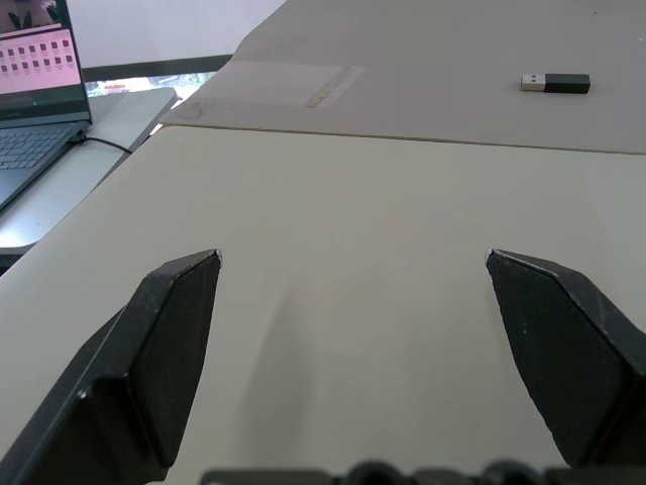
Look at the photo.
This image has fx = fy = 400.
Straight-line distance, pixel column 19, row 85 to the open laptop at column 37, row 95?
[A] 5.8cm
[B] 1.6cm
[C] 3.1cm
C
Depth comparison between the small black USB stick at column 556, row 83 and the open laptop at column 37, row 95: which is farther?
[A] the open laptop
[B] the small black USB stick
A
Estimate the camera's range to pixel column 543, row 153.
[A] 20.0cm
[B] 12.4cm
A
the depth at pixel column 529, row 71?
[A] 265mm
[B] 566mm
A
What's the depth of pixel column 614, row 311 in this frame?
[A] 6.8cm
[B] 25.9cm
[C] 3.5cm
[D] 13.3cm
A
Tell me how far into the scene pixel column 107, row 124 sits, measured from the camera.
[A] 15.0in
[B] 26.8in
B
